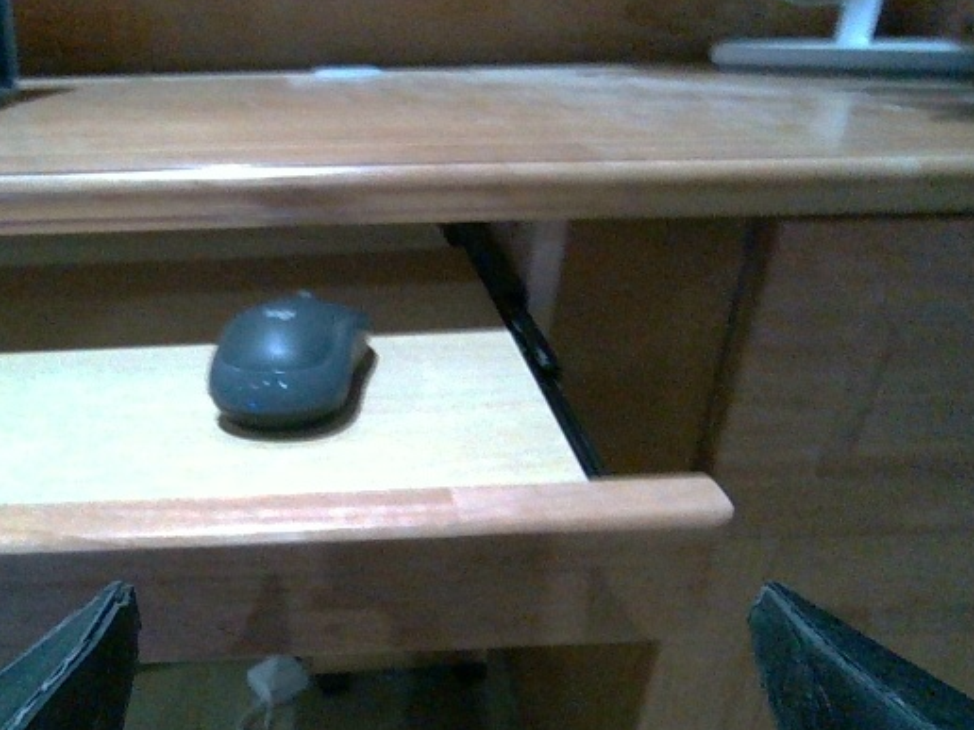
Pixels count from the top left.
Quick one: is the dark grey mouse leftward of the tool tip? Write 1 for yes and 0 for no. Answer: 1
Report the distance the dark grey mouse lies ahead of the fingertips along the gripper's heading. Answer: around 17.9 cm
